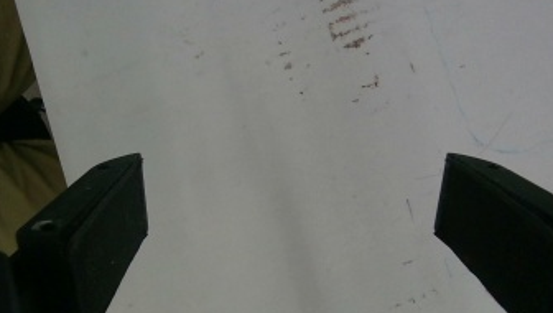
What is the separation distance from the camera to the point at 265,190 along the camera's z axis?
26.7 centimetres

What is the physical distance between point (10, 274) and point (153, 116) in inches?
8.54

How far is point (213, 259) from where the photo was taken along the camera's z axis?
262 millimetres

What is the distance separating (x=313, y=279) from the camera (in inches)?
10.48

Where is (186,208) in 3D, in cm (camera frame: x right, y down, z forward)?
(-6.7, 3.8, 26.3)

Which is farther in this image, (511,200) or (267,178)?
(267,178)

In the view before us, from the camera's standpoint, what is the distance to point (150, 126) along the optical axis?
0.264 metres

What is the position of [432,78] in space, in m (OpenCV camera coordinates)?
(0.119, -0.060, 0.280)

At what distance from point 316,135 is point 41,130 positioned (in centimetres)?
42.7

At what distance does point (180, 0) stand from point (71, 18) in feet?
0.277

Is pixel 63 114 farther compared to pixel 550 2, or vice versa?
pixel 550 2

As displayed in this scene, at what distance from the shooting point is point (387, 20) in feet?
0.917

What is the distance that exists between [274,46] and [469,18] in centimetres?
15.5

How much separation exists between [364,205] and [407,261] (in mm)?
52

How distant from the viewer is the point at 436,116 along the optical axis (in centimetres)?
27.9

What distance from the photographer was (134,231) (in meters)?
0.091

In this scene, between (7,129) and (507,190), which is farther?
(7,129)

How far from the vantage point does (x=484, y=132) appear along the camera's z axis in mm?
280

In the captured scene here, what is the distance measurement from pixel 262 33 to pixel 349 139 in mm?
104

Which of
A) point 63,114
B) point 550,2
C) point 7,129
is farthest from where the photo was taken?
point 7,129

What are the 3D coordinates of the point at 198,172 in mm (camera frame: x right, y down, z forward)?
(-58, 12, 264)

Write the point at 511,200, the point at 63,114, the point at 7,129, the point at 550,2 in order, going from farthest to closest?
the point at 7,129, the point at 550,2, the point at 63,114, the point at 511,200

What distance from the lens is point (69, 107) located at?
0.854 ft
